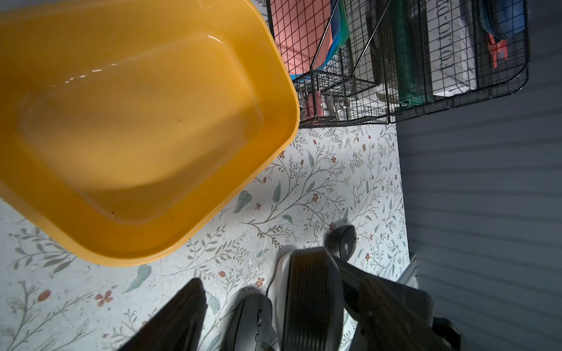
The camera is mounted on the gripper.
Which way must you shift to be aligned with the black mouse near x=342, y=238: left or right? -> Right.
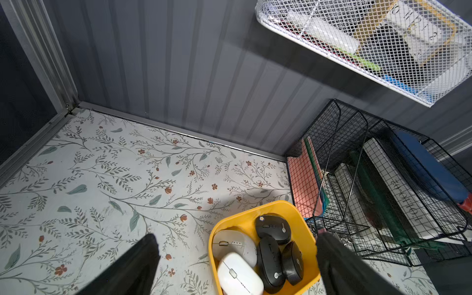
Which way must you shift to be aligned with the black mouse near x=272, y=226: left or right? -> Right.
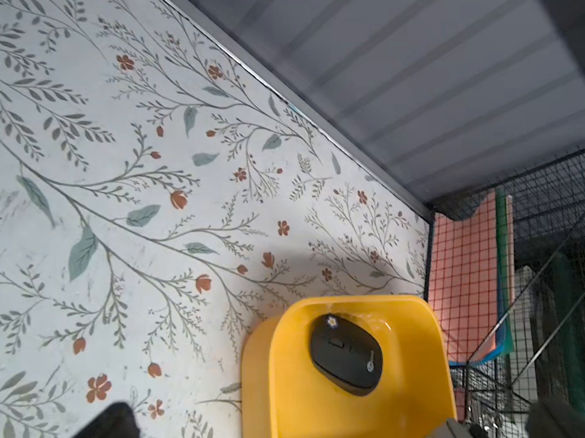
Which way must you shift to be aligned with the black mouse: left or right? -> Right.
